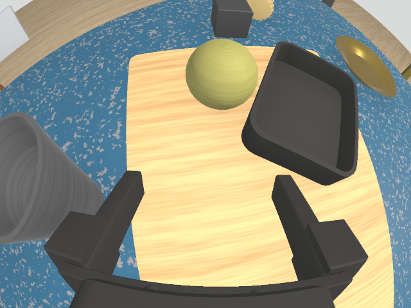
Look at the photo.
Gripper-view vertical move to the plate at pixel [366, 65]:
up
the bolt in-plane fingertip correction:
right by 8 centimeters, then up by 18 centimeters
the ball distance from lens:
14 centimeters
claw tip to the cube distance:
21 centimeters
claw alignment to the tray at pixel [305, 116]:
right by 11 centimeters, then up by 3 centimeters
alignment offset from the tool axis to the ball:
right by 1 centimeter, then up by 7 centimeters
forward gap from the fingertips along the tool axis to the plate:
20 centimeters
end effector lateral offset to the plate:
right by 28 centimeters
